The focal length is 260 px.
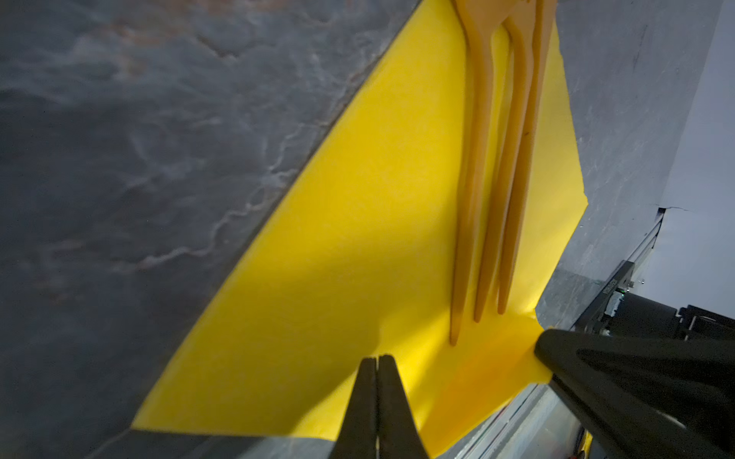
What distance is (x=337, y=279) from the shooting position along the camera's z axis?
8.6 cm

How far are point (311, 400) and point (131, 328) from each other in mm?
59

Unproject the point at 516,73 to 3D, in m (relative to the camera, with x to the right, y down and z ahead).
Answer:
(0.063, -0.062, 0.112)

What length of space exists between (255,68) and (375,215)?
0.168ft

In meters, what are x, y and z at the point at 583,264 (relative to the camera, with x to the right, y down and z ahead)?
(0.212, 0.037, 0.260)

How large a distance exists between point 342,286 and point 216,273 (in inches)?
1.50

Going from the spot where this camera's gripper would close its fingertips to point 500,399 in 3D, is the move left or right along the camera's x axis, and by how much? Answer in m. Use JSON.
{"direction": "right", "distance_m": 0.062}

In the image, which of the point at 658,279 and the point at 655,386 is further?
the point at 658,279

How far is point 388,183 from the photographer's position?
0.292 feet

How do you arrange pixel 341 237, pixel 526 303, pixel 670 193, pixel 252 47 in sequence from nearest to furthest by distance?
pixel 252 47 → pixel 341 237 → pixel 526 303 → pixel 670 193

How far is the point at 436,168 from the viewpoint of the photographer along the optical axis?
0.328 feet

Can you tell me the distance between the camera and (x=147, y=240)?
0.185ft

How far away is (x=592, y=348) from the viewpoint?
0.117 meters

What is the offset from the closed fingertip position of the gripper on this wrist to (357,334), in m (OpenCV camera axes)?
(-0.005, -0.013, 0.004)

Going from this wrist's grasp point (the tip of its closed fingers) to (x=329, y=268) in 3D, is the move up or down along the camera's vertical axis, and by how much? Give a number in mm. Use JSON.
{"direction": "up", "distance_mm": 38}

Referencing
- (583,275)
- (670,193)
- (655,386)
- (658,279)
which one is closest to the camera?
(655,386)

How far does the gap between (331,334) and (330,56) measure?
8.1 centimetres

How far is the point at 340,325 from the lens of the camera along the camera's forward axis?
92mm

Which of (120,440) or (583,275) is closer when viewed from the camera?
(120,440)

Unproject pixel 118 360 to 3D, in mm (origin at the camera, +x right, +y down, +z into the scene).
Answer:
(-58, 28, 59)

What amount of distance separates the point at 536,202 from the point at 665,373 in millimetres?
91

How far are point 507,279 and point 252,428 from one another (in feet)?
0.459

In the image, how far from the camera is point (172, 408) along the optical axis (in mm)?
67

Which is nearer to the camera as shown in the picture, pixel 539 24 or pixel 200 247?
pixel 200 247

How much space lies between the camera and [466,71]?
95 millimetres

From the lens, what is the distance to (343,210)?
0.082 meters

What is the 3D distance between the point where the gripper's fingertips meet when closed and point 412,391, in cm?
4.8
